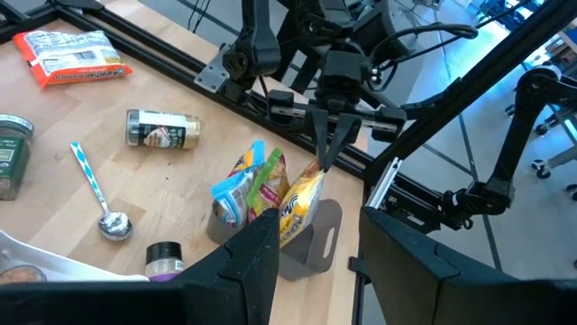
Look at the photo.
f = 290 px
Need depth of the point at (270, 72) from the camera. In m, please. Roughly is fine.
The point at (270, 72) is at a depth of 0.57 meters.
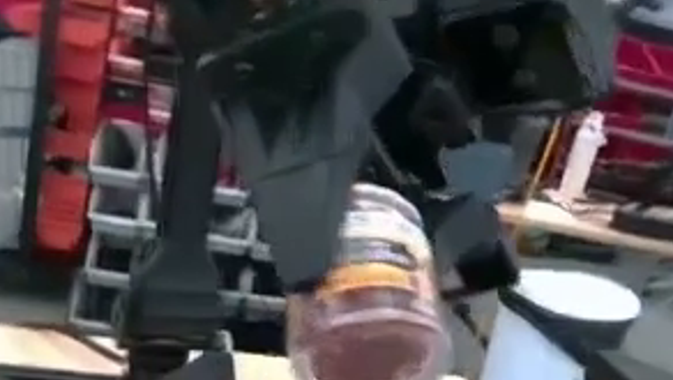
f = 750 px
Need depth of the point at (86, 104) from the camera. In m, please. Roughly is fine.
The point at (86, 104) is at a depth of 2.46 meters.
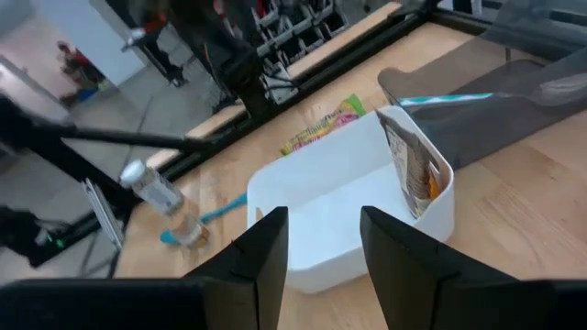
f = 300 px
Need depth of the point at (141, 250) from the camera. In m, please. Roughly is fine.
The point at (141, 250) is at a depth of 0.52 meters.
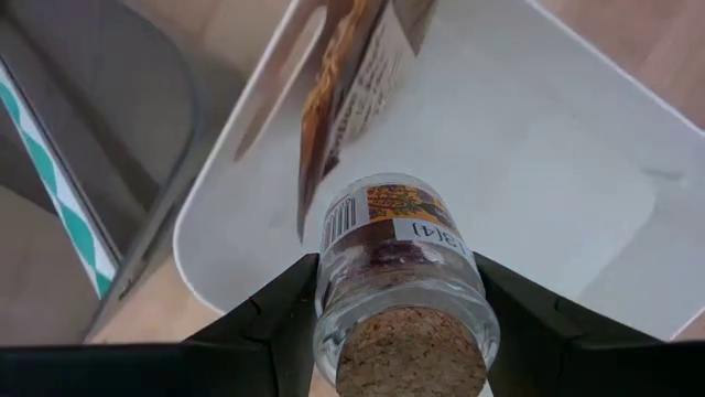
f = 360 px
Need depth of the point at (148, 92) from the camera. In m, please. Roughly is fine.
The point at (148, 92) is at a depth of 0.17 meters.
